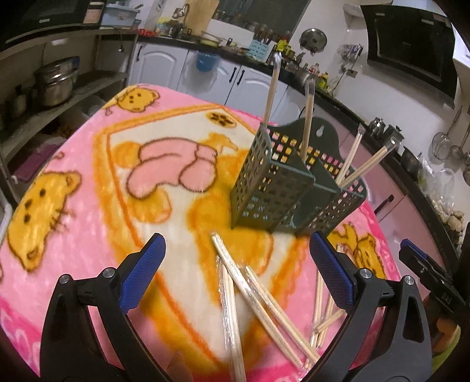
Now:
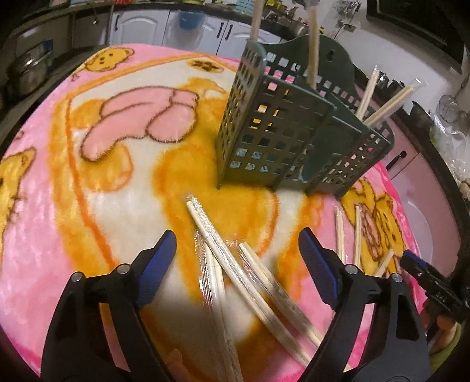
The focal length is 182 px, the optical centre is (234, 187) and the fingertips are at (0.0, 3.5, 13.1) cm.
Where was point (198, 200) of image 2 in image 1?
[220, 236]
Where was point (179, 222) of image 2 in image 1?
[206, 250]
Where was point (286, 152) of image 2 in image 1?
[281, 207]
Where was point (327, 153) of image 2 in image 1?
[311, 207]
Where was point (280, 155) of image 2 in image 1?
[276, 209]
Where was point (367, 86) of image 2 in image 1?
[352, 147]
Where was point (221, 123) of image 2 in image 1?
[236, 182]
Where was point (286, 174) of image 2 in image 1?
[280, 222]
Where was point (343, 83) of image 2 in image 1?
[329, 151]
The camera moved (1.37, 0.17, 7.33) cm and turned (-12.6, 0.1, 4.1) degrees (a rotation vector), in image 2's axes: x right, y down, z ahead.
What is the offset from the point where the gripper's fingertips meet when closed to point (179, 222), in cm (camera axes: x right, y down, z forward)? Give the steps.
Same point in image 1: (206, 250)
Lens distortion: small
Without the rotation = (206, 250) rotated by (12.6, -0.1, -4.1) degrees = (210, 209)
Disparity in x = 210 - 179 = 31 px
Pixels from centre = 210 - 234 = -24 px
Depth = (focal length * move right - pixels from centre * move ahead) / disparity = (182 * 1.37 - (-24) * 7.33) / 31 = (249.34 - (-175.92)) / 31 = 425.26 / 31 = 13.7 cm
Right of the camera ~ -4.4 cm
Down from the camera ~ 2.8 cm
From the fingertips = (right, down, depth) - fingertips = (-4.4, 2.8, 13.7) - (0.0, 3.5, 13.1) = (-4.4, -0.7, 0.6) cm
Between the fingers? maybe
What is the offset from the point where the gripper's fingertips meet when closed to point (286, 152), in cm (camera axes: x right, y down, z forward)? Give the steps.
Same point in image 1: (281, 207)
Lens distortion: too large to triangulate
Estimated depth ~ 14.7 cm
Right of the camera ~ 4.3 cm
Down from the camera ~ -3.0 cm
From the fingertips = (right, down, depth) - fingertips = (4.3, -3.0, 14.7) - (0.0, 3.5, 13.1) = (4.3, -6.5, 1.6) cm
Between the fingers? no
